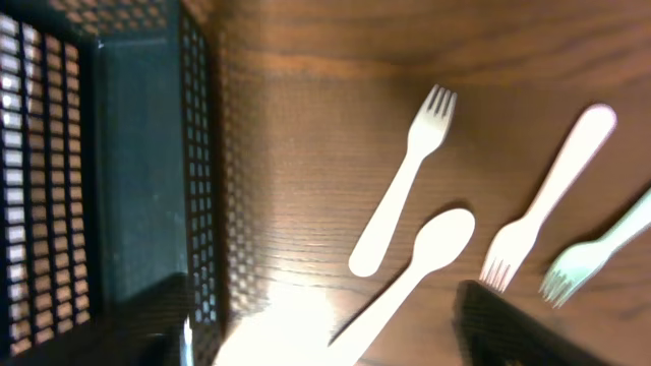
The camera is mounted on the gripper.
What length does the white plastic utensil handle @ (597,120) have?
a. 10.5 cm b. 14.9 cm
a.
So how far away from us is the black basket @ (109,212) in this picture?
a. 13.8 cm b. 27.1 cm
b.
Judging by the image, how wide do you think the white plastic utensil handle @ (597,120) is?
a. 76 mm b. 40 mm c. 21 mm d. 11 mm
c.
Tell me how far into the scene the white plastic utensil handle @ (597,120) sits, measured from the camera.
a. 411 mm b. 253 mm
b.
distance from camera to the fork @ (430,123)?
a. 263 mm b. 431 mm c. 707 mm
a.
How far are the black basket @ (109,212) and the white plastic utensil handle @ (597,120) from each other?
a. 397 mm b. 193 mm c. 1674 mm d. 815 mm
a.
